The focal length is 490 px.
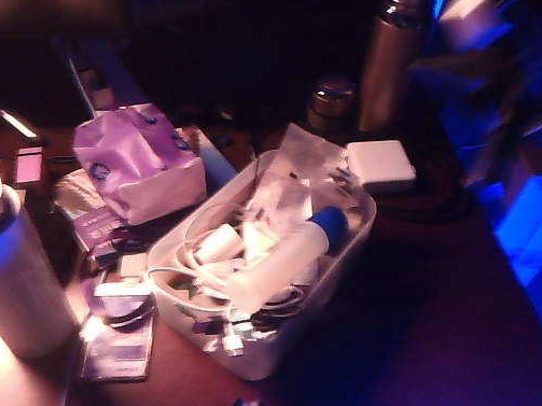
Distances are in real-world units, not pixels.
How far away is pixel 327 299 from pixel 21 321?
11.38 inches

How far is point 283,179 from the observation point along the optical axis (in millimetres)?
550

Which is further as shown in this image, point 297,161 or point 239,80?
point 239,80

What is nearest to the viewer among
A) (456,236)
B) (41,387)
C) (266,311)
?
(266,311)

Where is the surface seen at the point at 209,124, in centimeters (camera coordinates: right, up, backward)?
(-8.9, 11.5, -72.1)

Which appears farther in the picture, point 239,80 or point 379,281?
point 239,80

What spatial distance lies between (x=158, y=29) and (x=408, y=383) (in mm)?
702

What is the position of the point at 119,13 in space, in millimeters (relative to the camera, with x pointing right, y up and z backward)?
(-180, 225, -599)

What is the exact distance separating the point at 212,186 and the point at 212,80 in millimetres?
234

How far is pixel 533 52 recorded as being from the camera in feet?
0.98

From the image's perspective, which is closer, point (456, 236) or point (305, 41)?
point (456, 236)

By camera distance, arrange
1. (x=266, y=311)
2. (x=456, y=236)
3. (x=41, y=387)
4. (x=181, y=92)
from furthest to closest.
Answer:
1. (x=181, y=92)
2. (x=456, y=236)
3. (x=41, y=387)
4. (x=266, y=311)

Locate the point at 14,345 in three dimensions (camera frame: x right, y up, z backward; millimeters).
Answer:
(-237, -132, -466)

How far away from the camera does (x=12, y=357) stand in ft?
1.59

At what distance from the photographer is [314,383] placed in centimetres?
48.0

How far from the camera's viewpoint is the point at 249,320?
1.375 ft

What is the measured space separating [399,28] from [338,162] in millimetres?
204

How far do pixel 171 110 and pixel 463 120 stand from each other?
45.8 cm

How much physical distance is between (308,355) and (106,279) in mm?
236

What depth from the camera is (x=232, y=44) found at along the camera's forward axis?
864 mm

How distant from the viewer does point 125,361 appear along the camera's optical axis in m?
0.49

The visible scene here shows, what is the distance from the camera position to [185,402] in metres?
0.46

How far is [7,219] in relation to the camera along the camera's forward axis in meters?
0.37
